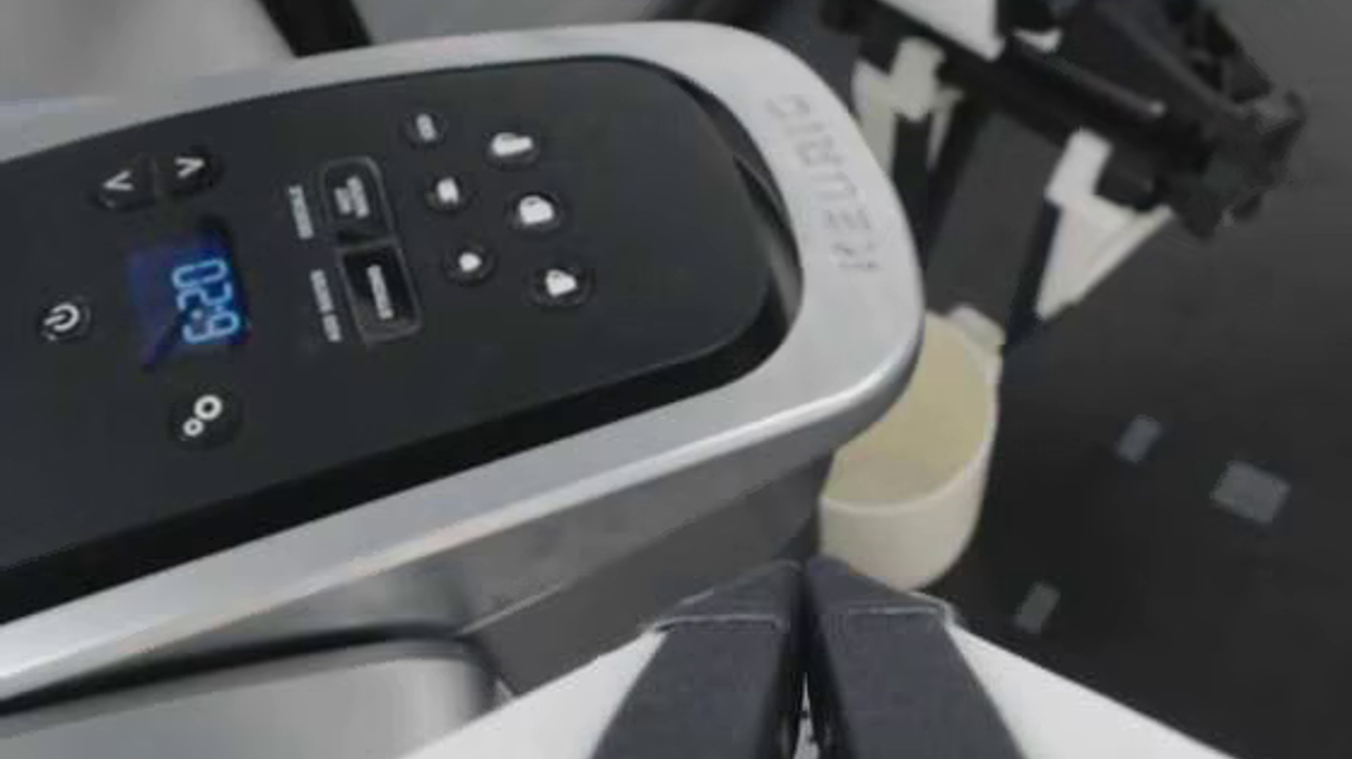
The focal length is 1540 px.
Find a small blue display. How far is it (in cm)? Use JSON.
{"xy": [184, 283], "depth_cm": 25.6}
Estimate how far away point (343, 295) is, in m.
0.26
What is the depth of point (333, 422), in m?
0.24
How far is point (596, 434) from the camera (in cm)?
25.0
